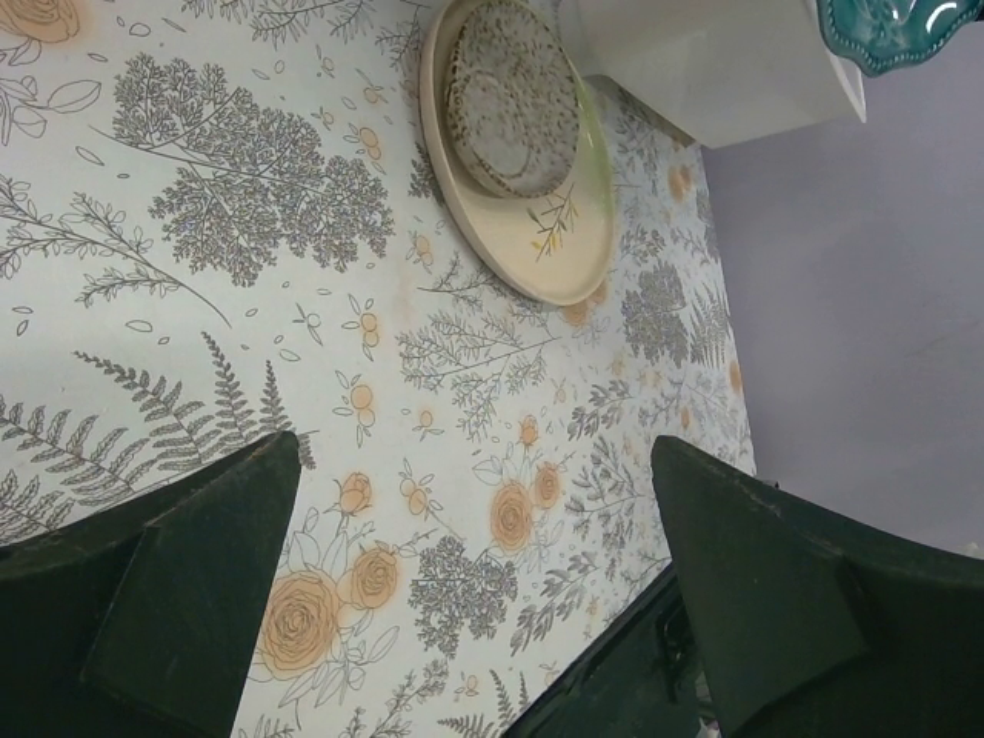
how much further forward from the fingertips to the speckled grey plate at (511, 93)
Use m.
About 0.302 m.
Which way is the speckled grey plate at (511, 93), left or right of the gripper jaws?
Right.
